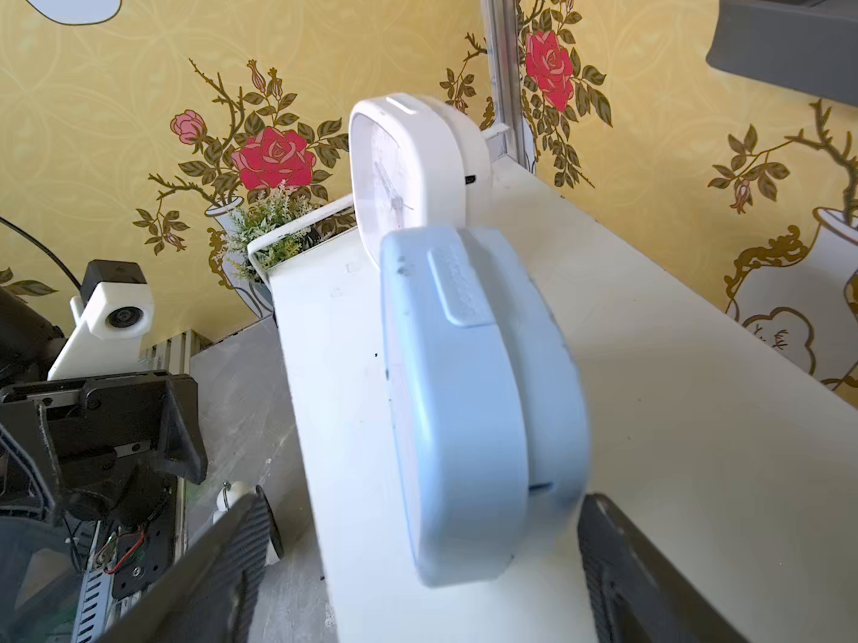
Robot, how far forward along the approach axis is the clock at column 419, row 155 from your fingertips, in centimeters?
11.4 centimeters
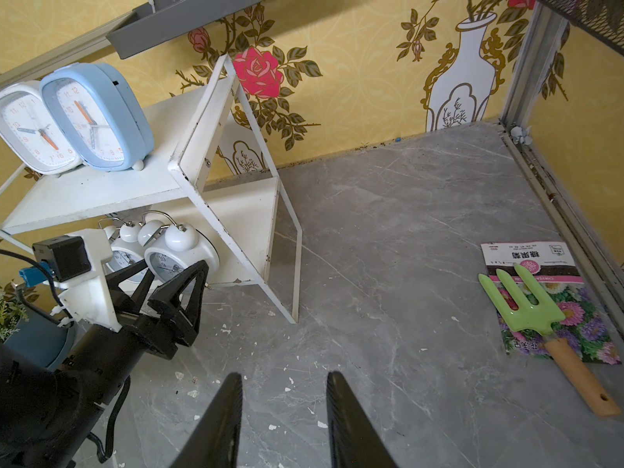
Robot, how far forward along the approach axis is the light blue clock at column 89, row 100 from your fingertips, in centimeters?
21.4 centimeters
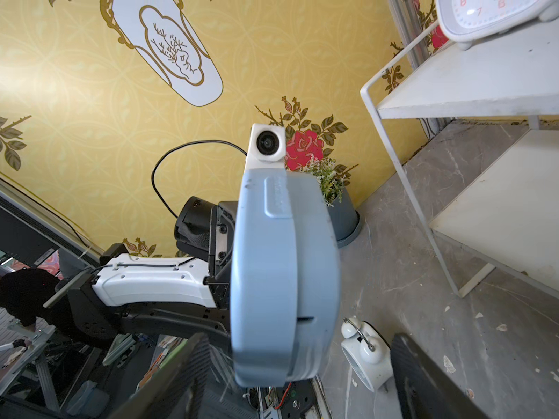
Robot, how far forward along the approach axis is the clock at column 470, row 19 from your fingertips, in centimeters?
18.3 centimeters
